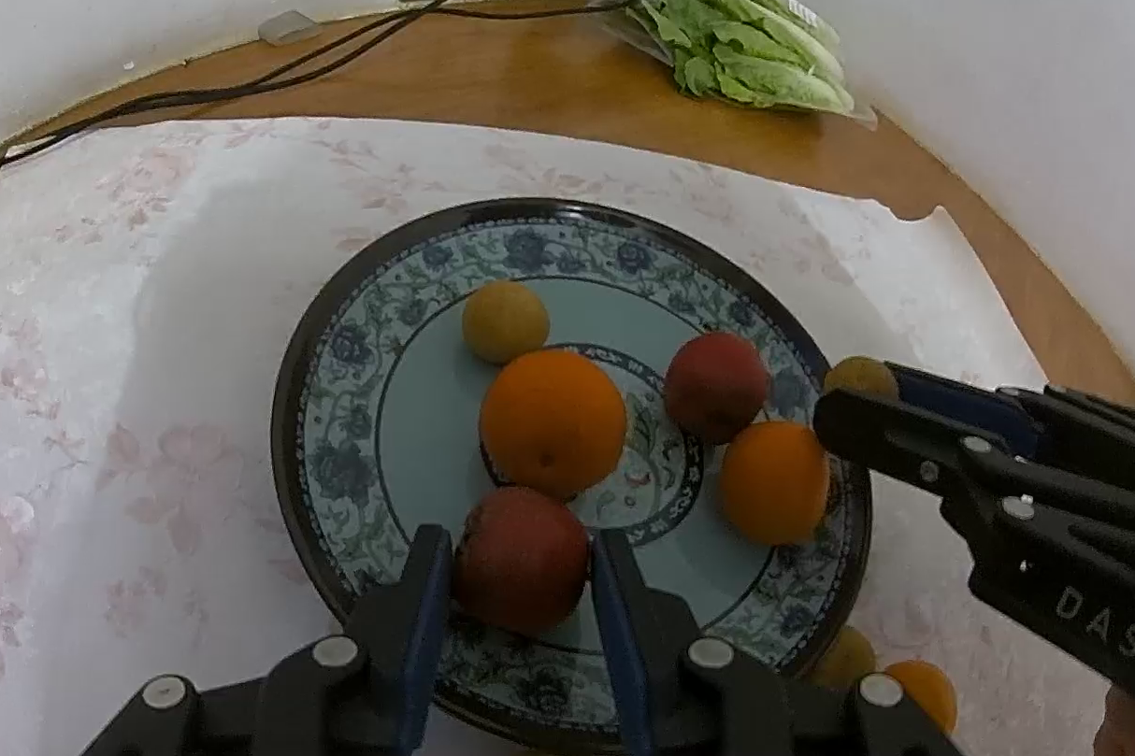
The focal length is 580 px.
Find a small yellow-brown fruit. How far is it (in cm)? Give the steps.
Position in the image: (506, 320)
Opposite edges: (464, 338), (542, 302)
Apparent span = √((542 - 464)² + (338 - 302)²) = 86 px
Actual span ≈ 2.4 cm
Distance from the camera = focal length × actual span / apparent span = 580 × 2.4 / 86 = 16.2 cm
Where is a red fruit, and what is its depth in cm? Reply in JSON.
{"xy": [714, 379], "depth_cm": 15.2}
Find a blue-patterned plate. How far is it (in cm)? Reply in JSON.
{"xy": [377, 451], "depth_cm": 14.8}
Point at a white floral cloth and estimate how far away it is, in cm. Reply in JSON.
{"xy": [44, 519], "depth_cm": 11.9}
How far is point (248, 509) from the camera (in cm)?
13.7
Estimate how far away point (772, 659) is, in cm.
12.6
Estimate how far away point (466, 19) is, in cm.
36.1
